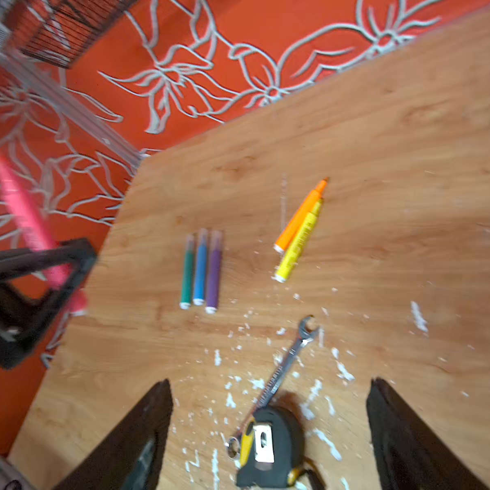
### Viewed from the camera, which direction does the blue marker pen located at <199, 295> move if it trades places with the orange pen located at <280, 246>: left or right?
right

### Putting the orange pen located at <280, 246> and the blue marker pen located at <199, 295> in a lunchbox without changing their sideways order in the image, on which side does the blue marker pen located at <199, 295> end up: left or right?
left

